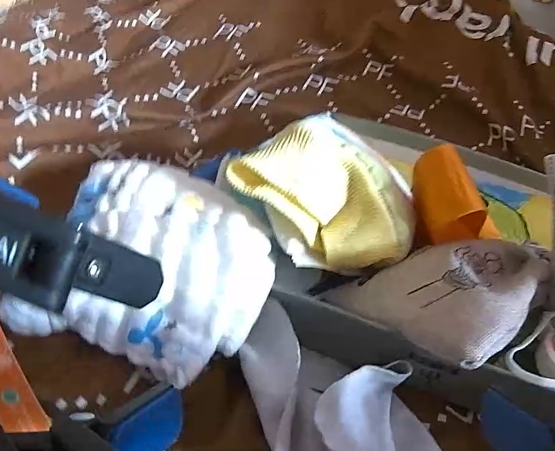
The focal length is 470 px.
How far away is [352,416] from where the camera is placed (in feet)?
0.528

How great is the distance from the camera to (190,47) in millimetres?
497

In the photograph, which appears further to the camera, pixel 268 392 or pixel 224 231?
pixel 224 231

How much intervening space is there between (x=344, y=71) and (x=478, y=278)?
37.2 centimetres

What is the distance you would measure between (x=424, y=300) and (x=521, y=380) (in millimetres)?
54

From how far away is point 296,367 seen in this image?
184 millimetres

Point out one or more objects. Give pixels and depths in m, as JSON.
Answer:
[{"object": "grey tray", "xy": [370, 336], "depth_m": 0.197}, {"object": "white tissue-like cloth", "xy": [364, 437], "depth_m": 0.157}]

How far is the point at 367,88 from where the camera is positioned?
49.1 centimetres

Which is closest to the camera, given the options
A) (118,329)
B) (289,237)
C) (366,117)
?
(118,329)

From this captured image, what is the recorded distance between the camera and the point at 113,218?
220 mm

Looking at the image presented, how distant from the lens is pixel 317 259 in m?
0.235

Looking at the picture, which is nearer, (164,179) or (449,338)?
(449,338)

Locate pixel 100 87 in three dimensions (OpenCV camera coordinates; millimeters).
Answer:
(-179, -141, 435)

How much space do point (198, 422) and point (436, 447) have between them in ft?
0.324

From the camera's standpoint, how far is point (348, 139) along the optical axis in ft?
0.816

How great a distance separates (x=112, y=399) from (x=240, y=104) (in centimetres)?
34.1

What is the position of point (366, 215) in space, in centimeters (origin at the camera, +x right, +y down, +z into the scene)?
(4.5, -0.6, 23.8)

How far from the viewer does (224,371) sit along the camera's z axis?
206 mm
